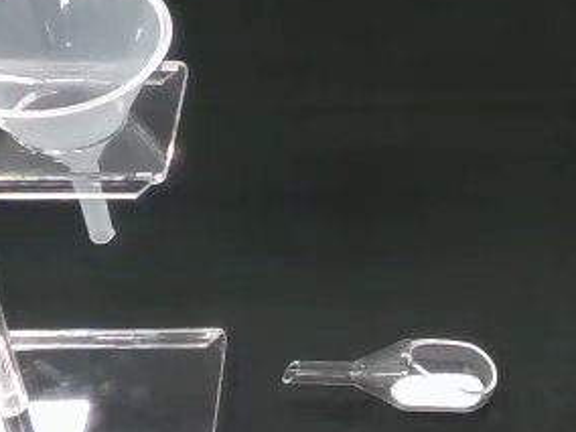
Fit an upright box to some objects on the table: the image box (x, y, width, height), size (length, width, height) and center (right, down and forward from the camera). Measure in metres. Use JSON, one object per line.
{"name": "clear plastic scoop", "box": [282, 339, 215, 75], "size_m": [0.102, 0.027, 0.019], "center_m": [0.051, 0.079, 0.620]}

